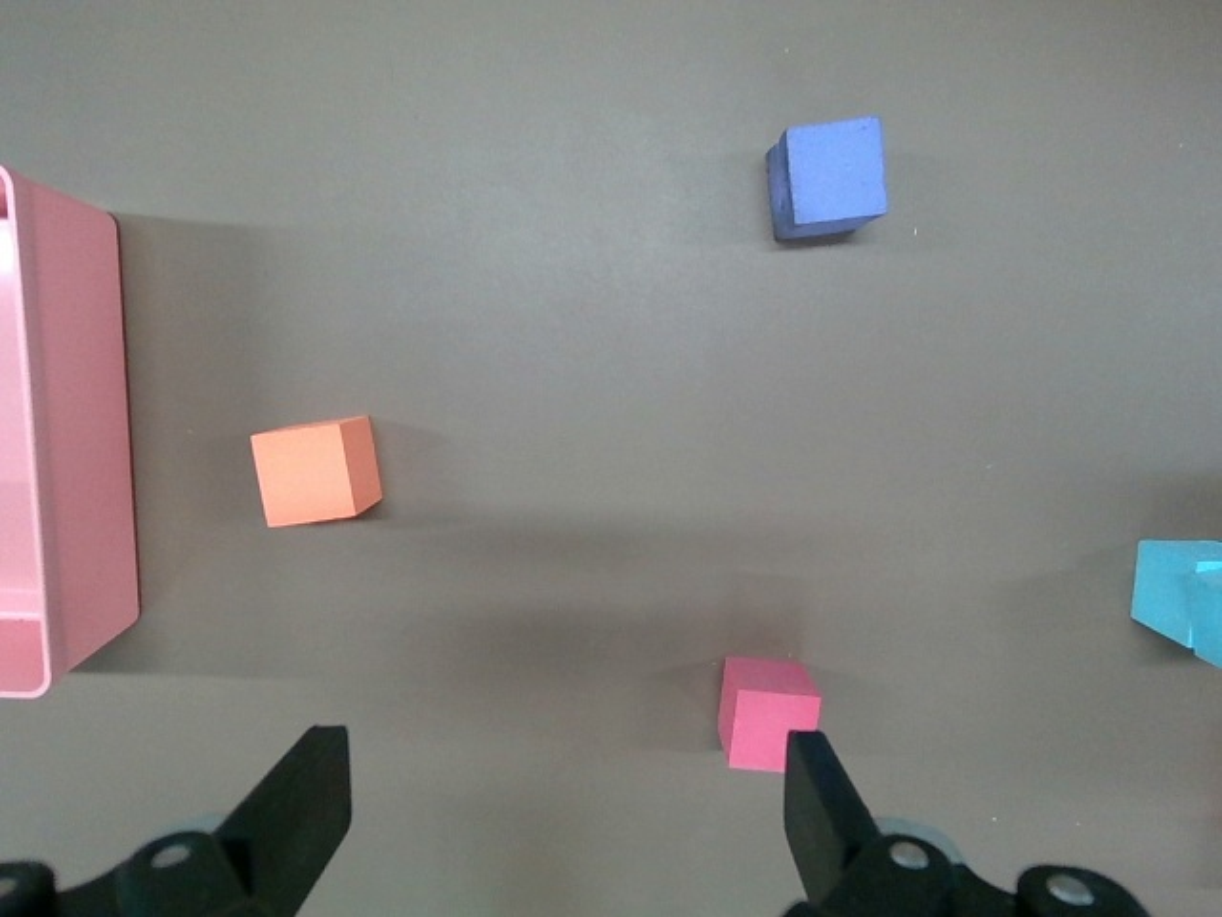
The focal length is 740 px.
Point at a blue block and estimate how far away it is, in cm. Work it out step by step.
Position in the image: (1177, 583)
Edges: (1176, 541), (1176, 640)
Size in the image = 640 − 541 = 99 px
Actual size ≈ 7.1 cm
Depth = focal length × actual size / size in the image = 740 × 7.1 / 99 = 53.1 cm
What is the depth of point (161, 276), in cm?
52.0
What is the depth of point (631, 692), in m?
0.569
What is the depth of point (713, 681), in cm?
56.8
